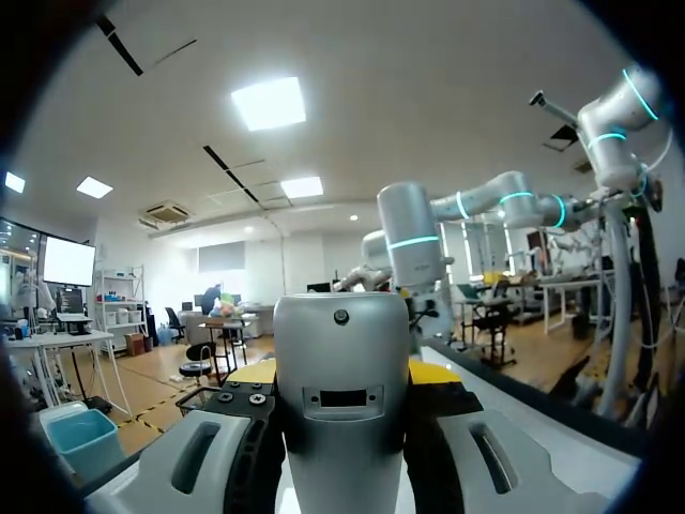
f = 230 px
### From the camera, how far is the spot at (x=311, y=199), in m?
3.92

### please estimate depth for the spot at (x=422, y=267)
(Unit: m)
0.37

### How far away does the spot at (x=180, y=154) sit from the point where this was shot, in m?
1.85

